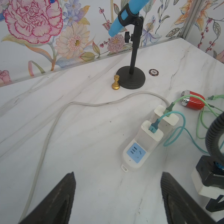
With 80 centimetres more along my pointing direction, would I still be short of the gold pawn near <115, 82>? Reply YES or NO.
NO
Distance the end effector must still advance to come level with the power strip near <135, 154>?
14.8 centimetres ahead.
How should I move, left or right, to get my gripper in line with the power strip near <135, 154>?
I'd say right.
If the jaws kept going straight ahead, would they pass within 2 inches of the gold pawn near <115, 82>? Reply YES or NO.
YES
